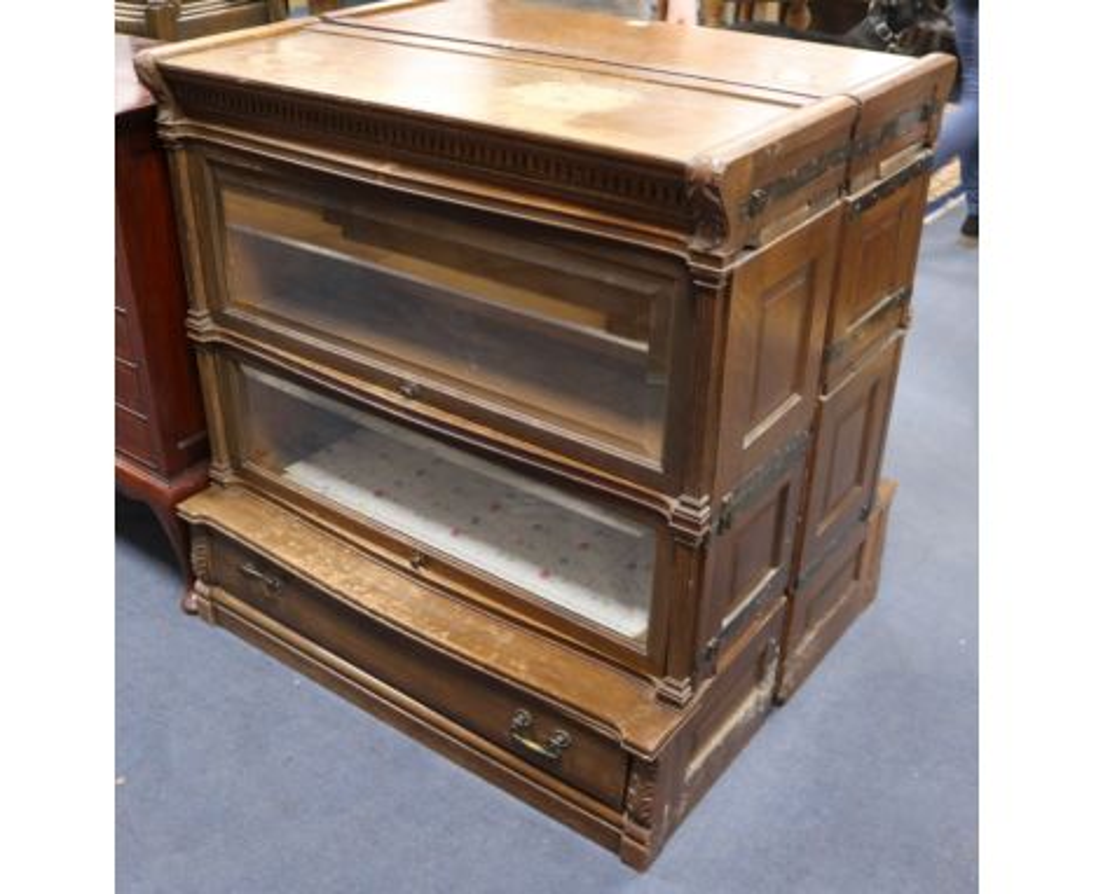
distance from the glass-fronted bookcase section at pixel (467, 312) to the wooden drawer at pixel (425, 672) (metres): 0.515
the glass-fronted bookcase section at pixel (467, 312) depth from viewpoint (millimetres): 2261
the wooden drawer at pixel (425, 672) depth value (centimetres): 241.5
